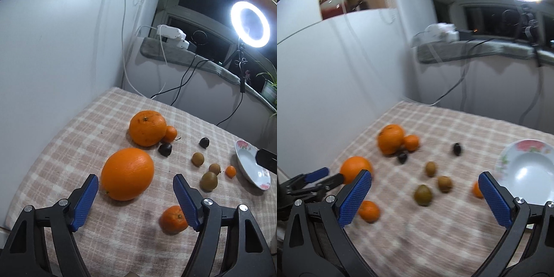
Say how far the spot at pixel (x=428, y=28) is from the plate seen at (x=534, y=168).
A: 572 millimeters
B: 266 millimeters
A
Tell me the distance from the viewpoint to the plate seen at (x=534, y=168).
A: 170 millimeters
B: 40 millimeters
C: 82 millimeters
A
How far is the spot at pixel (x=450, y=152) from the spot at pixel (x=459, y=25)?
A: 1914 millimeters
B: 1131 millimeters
B
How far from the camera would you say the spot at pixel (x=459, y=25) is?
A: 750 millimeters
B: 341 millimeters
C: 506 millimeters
A
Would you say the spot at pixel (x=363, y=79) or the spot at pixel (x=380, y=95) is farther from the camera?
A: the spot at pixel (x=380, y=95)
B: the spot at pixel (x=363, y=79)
A
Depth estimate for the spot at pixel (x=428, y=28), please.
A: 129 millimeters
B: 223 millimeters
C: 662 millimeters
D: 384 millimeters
D
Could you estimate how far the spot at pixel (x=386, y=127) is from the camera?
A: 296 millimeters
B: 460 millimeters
A
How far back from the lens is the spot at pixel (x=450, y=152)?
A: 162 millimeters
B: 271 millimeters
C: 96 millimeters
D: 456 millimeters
B
